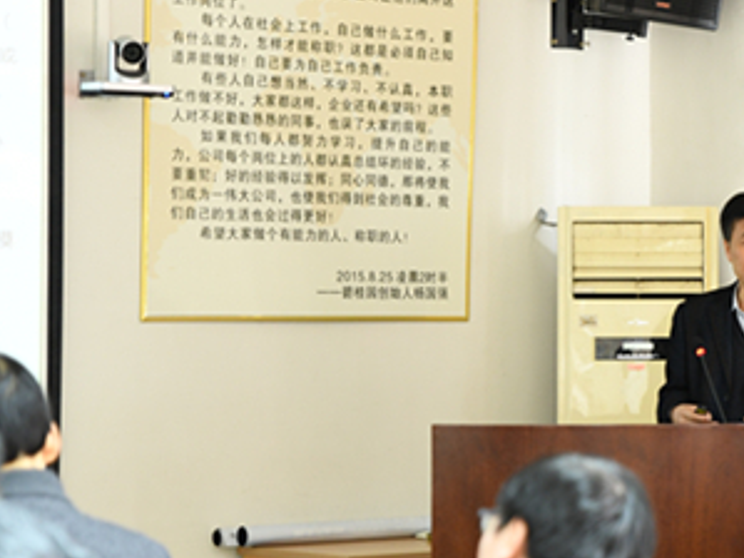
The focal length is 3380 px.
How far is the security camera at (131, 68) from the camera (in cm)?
971.7
